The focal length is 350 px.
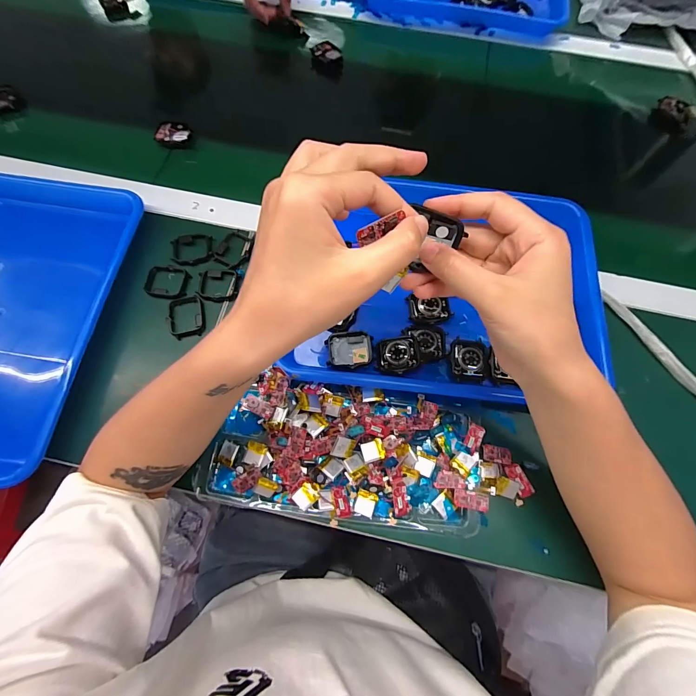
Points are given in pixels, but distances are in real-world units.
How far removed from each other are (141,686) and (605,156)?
2.100 metres

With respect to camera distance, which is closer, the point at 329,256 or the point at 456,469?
the point at 329,256

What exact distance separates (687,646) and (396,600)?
10.85 inches

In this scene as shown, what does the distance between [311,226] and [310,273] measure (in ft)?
0.070

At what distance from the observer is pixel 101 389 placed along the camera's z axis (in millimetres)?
396

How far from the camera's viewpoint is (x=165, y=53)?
3.490ft

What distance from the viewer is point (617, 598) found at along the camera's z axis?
10.72 inches

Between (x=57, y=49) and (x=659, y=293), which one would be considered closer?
(x=659, y=293)

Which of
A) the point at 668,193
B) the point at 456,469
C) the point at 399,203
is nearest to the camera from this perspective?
the point at 399,203

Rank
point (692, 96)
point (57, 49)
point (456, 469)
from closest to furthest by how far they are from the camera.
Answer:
point (456, 469)
point (692, 96)
point (57, 49)

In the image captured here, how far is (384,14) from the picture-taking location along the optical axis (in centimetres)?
57.4

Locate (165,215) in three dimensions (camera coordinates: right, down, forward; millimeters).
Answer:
(-216, -157, 421)

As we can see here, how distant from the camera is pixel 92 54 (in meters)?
1.017

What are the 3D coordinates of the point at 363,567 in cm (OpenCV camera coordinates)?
(1.9, 27.4, 44.3)

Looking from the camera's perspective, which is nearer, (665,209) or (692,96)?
(692,96)

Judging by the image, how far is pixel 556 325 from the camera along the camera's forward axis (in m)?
0.205

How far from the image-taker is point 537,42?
0.553 metres

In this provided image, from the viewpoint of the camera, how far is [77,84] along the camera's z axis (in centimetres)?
103.3

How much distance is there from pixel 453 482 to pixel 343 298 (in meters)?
0.236

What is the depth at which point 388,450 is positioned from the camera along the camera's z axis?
1.099 feet

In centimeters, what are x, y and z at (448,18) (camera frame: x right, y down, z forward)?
(15.9, -52.4, 56.5)

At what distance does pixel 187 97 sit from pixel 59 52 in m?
0.465

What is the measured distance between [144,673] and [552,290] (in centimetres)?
31.7
